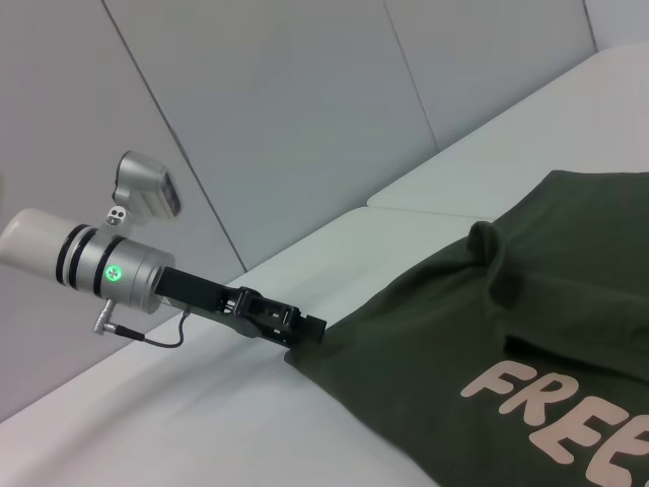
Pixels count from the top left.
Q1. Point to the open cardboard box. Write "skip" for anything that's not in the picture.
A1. skip

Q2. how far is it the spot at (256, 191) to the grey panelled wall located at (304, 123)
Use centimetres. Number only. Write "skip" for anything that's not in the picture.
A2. 12.4

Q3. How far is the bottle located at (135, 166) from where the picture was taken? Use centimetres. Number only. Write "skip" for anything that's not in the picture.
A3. skip

